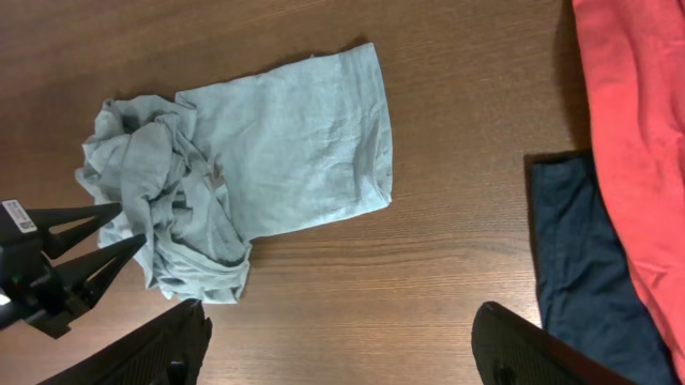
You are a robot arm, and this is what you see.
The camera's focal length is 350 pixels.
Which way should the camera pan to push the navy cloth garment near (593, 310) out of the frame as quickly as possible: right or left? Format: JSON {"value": "left"}
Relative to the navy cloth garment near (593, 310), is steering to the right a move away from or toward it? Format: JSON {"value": "toward"}
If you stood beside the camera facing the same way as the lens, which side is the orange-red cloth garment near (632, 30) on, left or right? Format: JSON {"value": "right"}
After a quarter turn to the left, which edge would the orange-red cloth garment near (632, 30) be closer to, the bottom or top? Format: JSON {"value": "top"}
